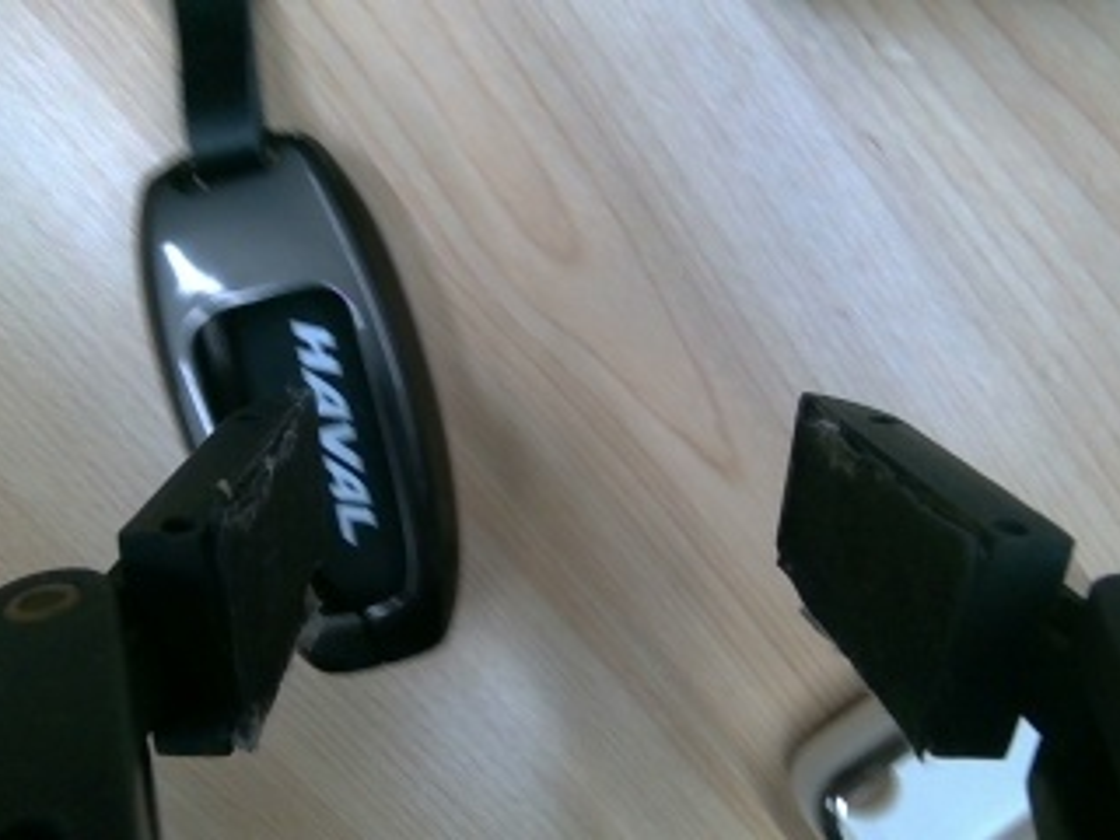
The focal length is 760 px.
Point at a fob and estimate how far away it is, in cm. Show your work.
Location: (278, 309)
Opposite edges: (164, 371), (400, 292)
Apparent size = √((400 - 164)² + (371 - 292)²) = 249 px
Physical size ≈ 3.8 cm
Depth = focal length · physical size / apparent size = 760 · 3.8 / 249 = 11.6 cm
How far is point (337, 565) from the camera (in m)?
0.129
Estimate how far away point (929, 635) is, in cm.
7.0
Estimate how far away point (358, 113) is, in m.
0.126
